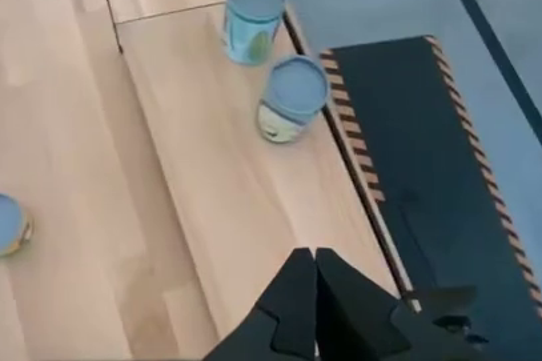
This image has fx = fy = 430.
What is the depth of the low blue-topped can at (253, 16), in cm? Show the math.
True size ≈ 5.8 cm
Edges: (226, 14), (281, 19)
Apparent size = sqrt((281 - 226)^2 + (19 - 14)^2) = 55 px
Distance = focal length * true size / apparent size = 430 * 5.8 / 55 = 45.3 cm
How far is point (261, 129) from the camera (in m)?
0.485
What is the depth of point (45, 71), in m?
0.514
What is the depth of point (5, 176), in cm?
47.3
